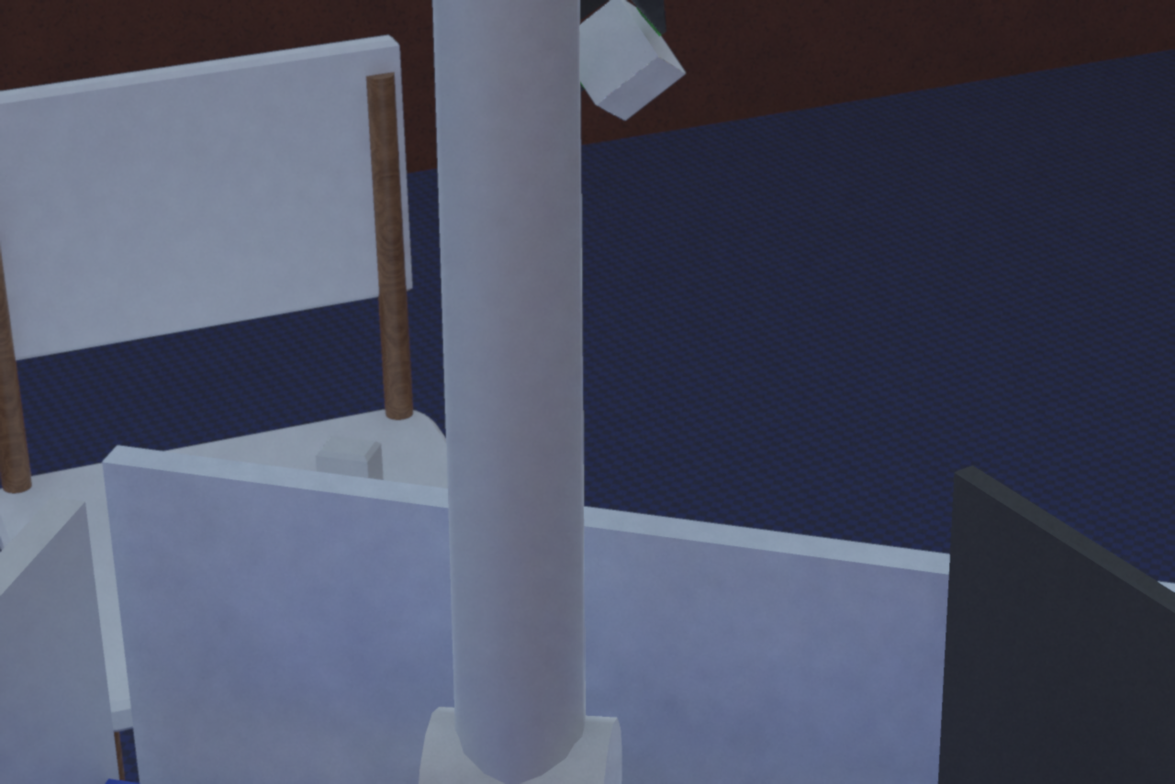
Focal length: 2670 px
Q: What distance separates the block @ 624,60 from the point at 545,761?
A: About 47 cm, straight-line.
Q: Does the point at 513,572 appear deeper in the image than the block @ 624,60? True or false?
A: false
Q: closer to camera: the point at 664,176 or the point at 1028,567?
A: It looks like the point at 1028,567 is nearer.
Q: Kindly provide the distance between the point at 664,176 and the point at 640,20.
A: My estimate is 277 cm.
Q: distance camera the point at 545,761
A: I'd say 127 cm.
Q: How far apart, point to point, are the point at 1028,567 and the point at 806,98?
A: About 377 cm, straight-line.
